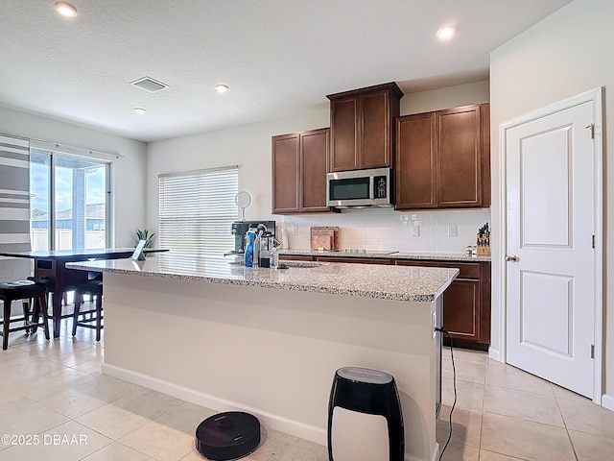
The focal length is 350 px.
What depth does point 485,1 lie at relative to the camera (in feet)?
8.23

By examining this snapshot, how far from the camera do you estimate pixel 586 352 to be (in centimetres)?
246

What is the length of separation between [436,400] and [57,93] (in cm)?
495

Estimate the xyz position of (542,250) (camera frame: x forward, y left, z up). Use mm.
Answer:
(2809, -1881, -157)

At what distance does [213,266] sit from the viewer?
96.8 inches

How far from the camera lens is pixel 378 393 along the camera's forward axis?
1.50m

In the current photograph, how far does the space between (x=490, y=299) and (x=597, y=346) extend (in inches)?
37.2

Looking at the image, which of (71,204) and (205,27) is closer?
(205,27)

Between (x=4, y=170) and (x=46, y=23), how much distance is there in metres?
2.67

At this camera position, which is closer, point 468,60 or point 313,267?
point 313,267

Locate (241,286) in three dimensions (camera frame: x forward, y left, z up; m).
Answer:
(2.14, 0.40, -0.34)

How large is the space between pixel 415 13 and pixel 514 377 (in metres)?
2.93

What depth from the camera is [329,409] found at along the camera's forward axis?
5.32 ft

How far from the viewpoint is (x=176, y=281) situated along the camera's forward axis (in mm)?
2443

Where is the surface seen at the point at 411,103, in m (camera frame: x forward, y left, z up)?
(4.27, -1.26, 1.54)

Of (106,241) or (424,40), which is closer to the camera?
(424,40)

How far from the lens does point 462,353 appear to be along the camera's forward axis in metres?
3.37

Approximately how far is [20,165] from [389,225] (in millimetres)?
4901

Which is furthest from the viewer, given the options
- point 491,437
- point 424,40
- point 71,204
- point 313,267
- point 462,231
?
point 71,204

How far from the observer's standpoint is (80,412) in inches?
87.0

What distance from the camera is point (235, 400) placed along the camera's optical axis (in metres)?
2.18

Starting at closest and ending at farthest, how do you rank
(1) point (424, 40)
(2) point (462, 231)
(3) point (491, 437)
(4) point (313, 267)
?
(3) point (491, 437) → (4) point (313, 267) → (1) point (424, 40) → (2) point (462, 231)

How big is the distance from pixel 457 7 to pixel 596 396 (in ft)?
9.46
